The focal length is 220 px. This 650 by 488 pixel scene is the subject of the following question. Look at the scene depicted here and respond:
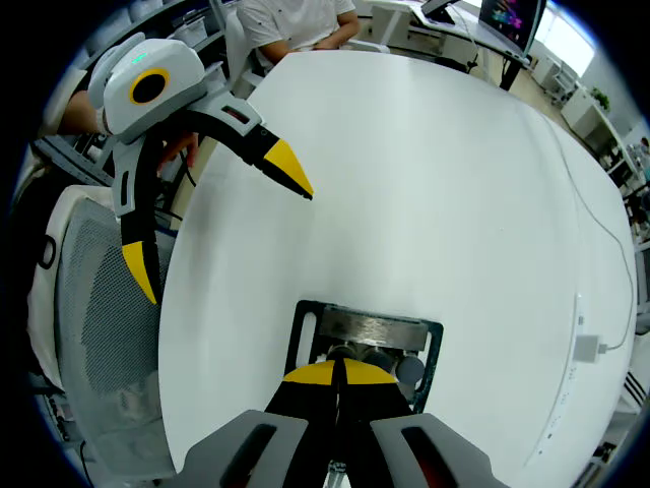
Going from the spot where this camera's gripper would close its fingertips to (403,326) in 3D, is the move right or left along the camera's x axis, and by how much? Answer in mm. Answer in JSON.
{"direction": "right", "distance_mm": 43}

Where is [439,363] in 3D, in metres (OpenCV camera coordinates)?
(0.099, 0.100, 0.170)

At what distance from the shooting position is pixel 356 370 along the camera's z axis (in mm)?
94

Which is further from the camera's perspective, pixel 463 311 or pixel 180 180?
pixel 180 180

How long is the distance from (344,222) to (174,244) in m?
0.224

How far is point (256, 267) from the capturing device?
203mm

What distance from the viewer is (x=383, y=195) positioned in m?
0.212

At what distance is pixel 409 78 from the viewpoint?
0.877 feet

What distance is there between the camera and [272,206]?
21.7 cm

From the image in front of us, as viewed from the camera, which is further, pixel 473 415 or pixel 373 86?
pixel 373 86

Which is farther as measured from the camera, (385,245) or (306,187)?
(385,245)

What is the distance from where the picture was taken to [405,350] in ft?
0.443

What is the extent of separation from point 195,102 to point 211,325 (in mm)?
208

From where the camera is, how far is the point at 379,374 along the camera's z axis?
8.8 cm

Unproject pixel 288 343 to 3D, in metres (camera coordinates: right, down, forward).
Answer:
(-0.043, 0.078, 0.184)

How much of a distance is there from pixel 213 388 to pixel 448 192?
338mm

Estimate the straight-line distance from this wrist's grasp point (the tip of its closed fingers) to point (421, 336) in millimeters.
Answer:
59

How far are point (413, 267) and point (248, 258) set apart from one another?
162 mm

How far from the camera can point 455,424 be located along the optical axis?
0.150 m

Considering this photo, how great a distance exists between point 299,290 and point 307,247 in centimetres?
4.1

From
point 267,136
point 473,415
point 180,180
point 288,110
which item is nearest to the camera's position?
point 267,136

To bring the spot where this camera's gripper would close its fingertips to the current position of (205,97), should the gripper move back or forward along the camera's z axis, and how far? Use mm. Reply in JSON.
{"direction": "back", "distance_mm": 22}

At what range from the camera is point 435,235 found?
0.199 metres

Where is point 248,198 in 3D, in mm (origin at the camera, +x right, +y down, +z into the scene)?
(-98, -66, 222)

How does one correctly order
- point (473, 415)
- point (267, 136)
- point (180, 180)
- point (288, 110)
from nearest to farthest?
point (267, 136), point (473, 415), point (288, 110), point (180, 180)

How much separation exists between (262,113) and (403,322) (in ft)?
1.077

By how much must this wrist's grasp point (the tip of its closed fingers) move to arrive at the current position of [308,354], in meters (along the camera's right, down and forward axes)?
(-0.028, 0.025, 0.054)
